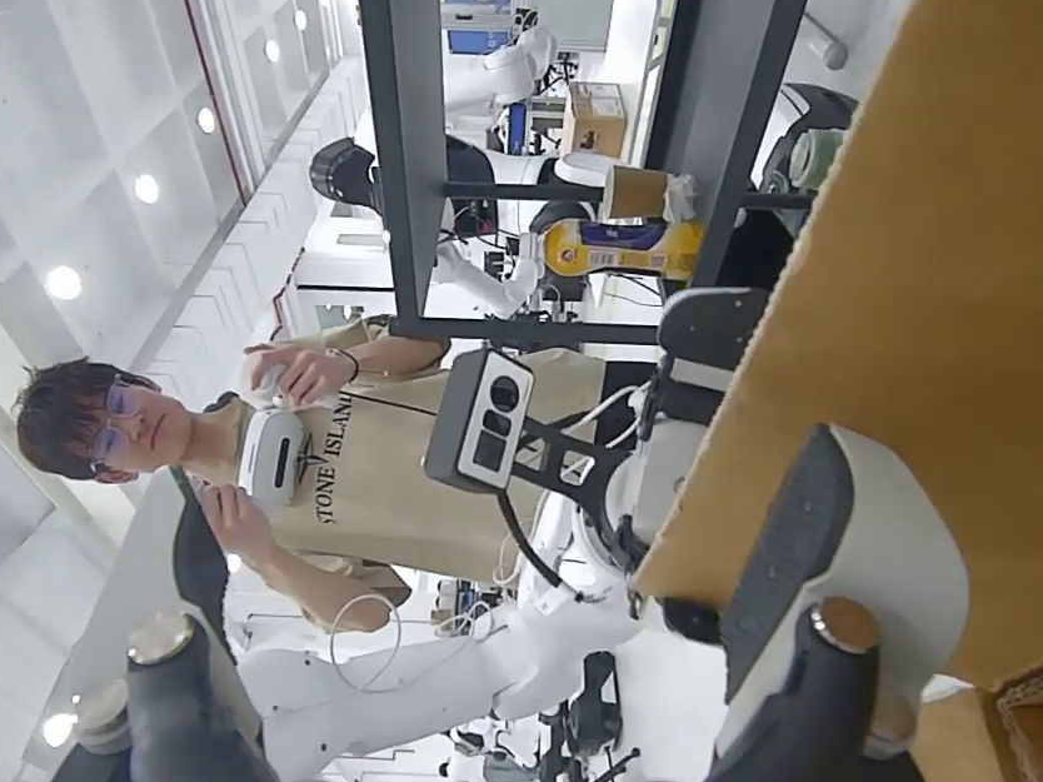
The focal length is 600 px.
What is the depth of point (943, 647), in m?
0.076
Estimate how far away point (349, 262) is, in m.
5.074
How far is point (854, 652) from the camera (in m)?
0.070
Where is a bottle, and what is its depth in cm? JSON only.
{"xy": [574, 247], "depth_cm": 65.2}
